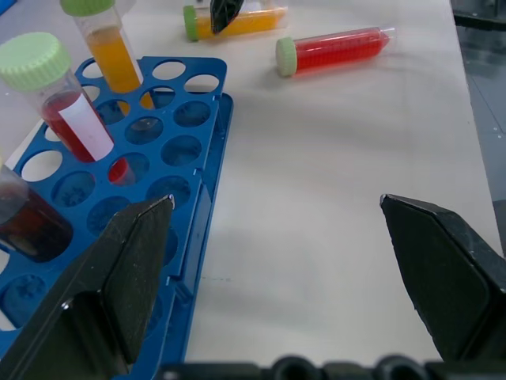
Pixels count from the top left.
To check whether a tray fits between them, you run a ruler from the green cap near 34,58 toward the red-liquid test tube near 322,51. Which way in the picture does it point, right or left?
right

Facing the lens head-on, would the white label near 80,115 be off to your right or left?
right

The arm sets a ruler down so it separates the green cap near 34,58 from the red-liquid test tube near 322,51. Which side of the ruler is the red-liquid test tube near 322,51 on in the image, left or right?
right

The white label near 80,115 is smaller than the red-liquid test tube near 322,51 in real life: false or true?
true

A crop window starts centred on the image; to bring it closer to the blue rack near 171,144, should it slide right or left?
left

If the gripper always grabs whichever remaining object is closest to the camera, would it grab the red-liquid test tube near 322,51 earlier than the green cap near 34,58?
no

